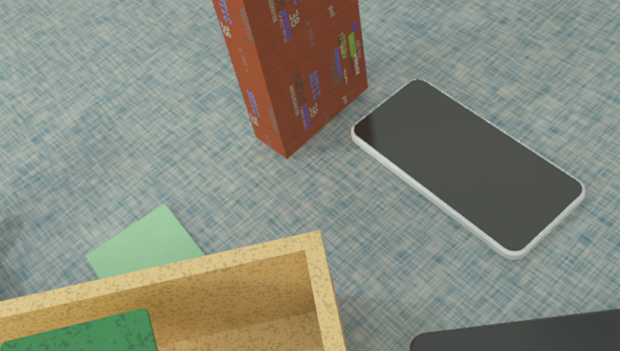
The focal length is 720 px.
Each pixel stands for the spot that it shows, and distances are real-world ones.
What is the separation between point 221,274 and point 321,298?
59 mm

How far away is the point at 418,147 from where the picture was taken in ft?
1.629

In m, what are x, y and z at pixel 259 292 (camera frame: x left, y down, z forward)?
(0.029, 0.067, 0.411)

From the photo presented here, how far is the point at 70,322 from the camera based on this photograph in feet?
1.314

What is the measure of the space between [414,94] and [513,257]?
0.147m

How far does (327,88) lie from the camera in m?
0.507

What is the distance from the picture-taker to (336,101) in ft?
1.722

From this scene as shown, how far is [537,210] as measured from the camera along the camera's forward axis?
453mm

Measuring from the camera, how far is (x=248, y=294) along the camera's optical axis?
410 mm

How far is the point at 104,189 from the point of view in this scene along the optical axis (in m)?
0.526

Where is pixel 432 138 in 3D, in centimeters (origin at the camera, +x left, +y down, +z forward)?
(-8.5, -2.6, 50.0)

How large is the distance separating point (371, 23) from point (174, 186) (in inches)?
8.29

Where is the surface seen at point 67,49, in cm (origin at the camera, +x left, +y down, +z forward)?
(21.1, -10.9, 62.6)

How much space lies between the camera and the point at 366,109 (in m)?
0.535

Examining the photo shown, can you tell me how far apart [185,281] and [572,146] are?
27.6 centimetres

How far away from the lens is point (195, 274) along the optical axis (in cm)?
38.3
